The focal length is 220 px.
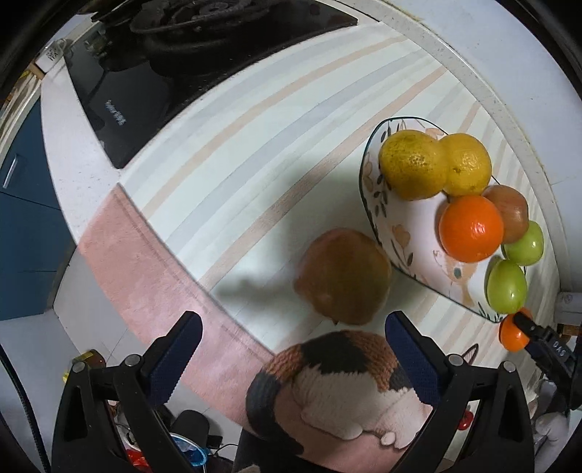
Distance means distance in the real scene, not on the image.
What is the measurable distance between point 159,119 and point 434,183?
0.256 metres

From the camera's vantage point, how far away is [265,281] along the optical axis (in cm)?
17.4

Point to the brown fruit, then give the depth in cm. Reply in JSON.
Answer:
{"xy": [343, 276], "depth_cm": 11.9}

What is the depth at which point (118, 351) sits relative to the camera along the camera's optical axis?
830 millimetres

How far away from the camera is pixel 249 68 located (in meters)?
0.184

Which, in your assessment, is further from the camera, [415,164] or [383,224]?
[383,224]

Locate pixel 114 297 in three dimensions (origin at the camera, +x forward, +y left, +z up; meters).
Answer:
(0.159, 0.171, -0.047)

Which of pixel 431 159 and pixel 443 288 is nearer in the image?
pixel 431 159

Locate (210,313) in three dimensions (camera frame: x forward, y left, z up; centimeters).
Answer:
(16.8, 6.7, -5.4)

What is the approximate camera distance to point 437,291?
0.510 feet

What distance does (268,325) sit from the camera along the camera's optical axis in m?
0.171

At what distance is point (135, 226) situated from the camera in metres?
0.165

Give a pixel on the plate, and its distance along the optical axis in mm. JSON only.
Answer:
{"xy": [412, 251], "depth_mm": 175}

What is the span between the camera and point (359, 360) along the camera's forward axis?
6.92 inches

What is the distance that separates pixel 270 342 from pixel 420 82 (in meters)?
0.364

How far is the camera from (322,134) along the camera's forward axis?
0.609 feet

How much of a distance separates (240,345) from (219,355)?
0.86 inches

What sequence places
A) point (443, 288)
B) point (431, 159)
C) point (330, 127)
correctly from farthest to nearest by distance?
point (330, 127) > point (443, 288) > point (431, 159)

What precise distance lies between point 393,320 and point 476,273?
0.177 metres
